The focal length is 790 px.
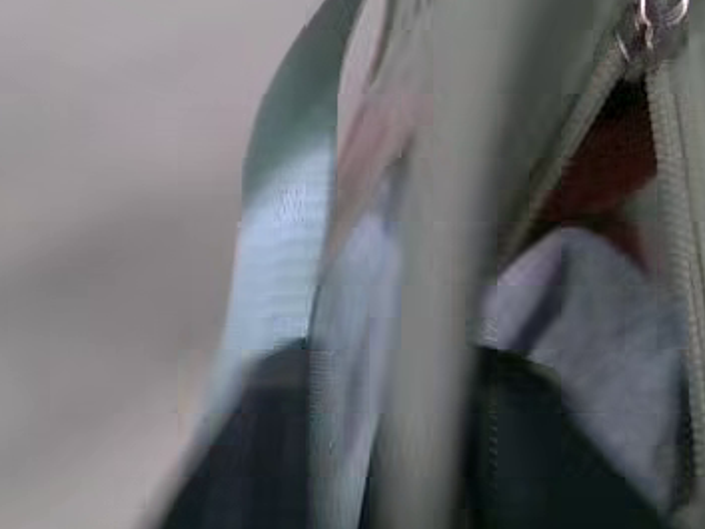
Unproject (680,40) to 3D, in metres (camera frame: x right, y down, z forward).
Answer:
(0.038, -0.026, 0.095)

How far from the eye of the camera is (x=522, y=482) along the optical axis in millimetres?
64

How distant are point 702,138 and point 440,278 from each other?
4.2 cm

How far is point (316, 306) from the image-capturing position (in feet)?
0.319

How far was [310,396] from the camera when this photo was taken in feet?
0.233

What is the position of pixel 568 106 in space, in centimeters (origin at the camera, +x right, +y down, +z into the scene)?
(2.4, -1.7, 9.0)

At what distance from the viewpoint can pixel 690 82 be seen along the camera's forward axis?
95 millimetres

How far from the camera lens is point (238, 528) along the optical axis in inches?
2.39

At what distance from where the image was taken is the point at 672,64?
3.74 inches

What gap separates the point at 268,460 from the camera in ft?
0.214

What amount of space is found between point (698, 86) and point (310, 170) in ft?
0.181

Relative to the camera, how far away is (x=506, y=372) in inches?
2.90

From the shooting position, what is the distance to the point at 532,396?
0.235 ft

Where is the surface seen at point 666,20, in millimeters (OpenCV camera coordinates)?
(36, -28, 94)
